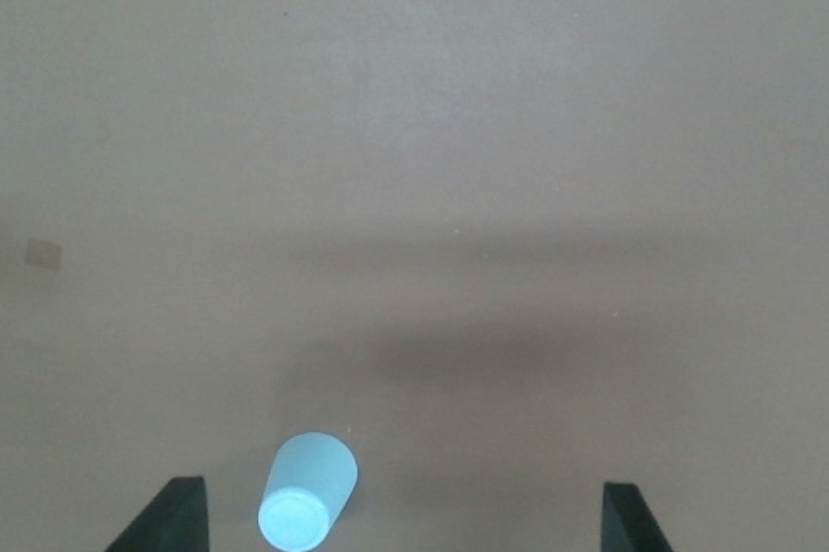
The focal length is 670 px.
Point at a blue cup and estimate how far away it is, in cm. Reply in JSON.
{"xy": [314, 474], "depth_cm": 55.0}
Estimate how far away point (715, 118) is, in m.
0.55
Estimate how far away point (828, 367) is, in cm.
58.9
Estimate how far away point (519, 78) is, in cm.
54.5
